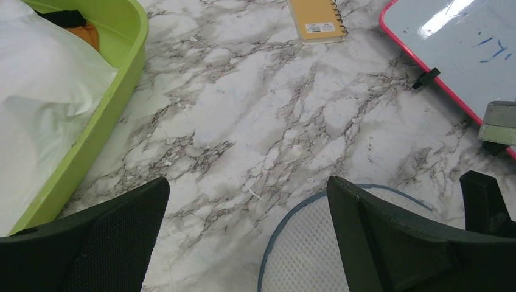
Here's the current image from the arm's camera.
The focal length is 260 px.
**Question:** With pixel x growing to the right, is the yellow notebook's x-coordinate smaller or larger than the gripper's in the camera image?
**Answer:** larger

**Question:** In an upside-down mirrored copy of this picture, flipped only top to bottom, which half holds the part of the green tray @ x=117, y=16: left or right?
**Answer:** left

